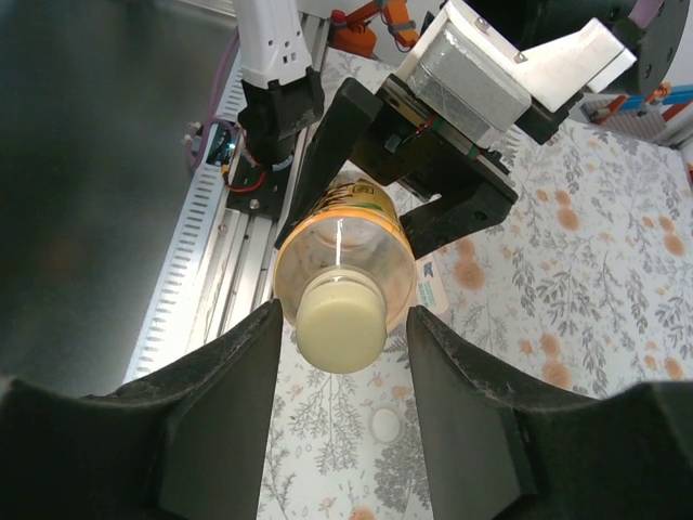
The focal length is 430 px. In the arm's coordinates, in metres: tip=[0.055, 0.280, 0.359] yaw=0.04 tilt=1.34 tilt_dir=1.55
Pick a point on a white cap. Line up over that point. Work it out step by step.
White cap: at (341, 322)
Going straight down, the gripper lands at: (343, 313)
Error right in the picture ≈ -0.003 m
Error up in the picture ≈ -0.007 m
Picture right, in the arm's axes = (cos(yaw), sin(yaw)) = (cos(0.04), sin(0.04)) = (0.999, 0.040)
Picture up, in the arm's axes = (-sin(yaw), cos(yaw)) = (-0.040, 0.999)
Move = error right × picture right + error up × picture up = -0.003 × (0.999, 0.040) + (-0.007) × (-0.040, 0.999) = (-0.003, -0.007) m
New position = tip + move = (0.055, 0.280) + (-0.003, -0.007) = (0.052, 0.273) m
Distance to move = √((-0.003)² + (-0.007)²) = 0.008 m
Lined up to begin with (within 0.02 m)? 0.008 < 0.02, so yes
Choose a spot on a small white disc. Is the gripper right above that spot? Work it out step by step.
Small white disc: at (384, 425)
Going straight down, the gripper lands at: (343, 313)
Error right in the picture ≈ 0.132 m
Error up in the picture ≈ -0.004 m
Picture right, in the arm's axes = (cos(yaw), sin(yaw)) = (cos(0.04), sin(0.04)) = (0.999, 0.040)
Picture up, in the arm's axes = (-sin(yaw), cos(yaw)) = (-0.040, 0.999)
Move = error right × picture right + error up × picture up = 0.132 × (0.999, 0.040) + (-0.004) × (-0.040, 0.999) = (0.132, 0.001) m
New position = tip + move = (0.055, 0.280) + (0.132, 0.001) = (0.187, 0.281) m
Distance to move = √(0.132² + 0.001²) = 0.132 m
Lined up (within 0.02 m)? 0.132 ≥ 0.02, so no
